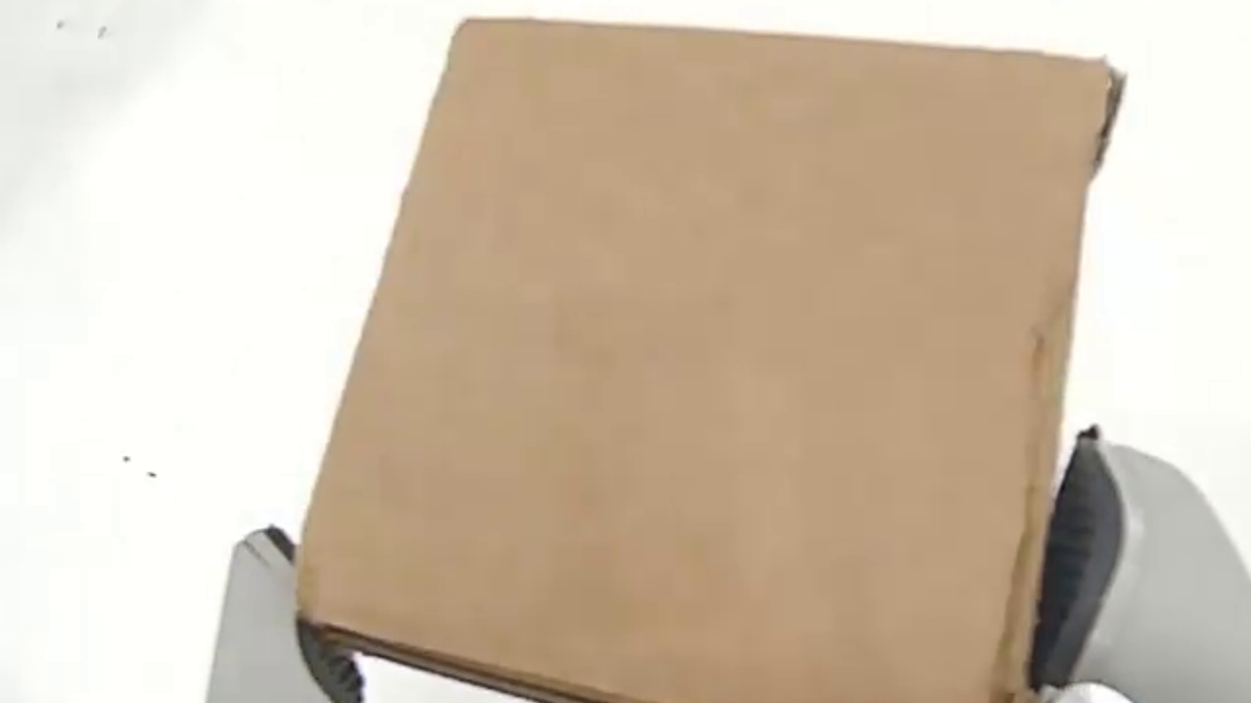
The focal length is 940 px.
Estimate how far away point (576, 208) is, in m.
0.107
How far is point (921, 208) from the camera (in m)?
0.098
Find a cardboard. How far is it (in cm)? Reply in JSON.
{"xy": [703, 410], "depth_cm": 9.9}
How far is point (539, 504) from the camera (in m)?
0.100
